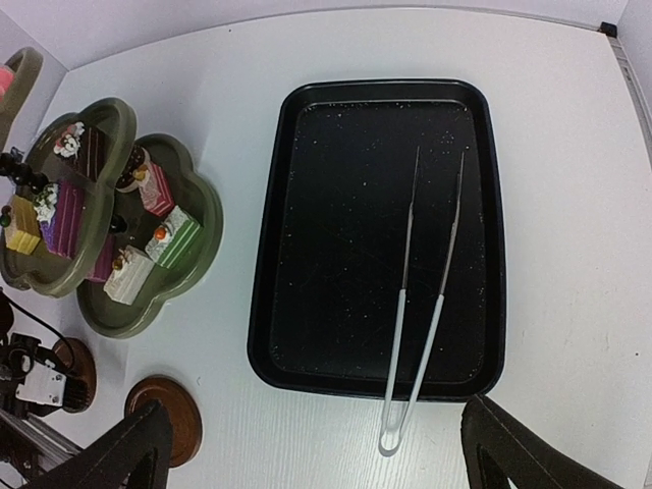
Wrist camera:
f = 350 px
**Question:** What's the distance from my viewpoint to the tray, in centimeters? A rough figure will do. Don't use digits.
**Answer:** Thirty-six centimetres

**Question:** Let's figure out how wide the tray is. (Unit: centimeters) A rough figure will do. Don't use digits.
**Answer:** Twenty-four centimetres

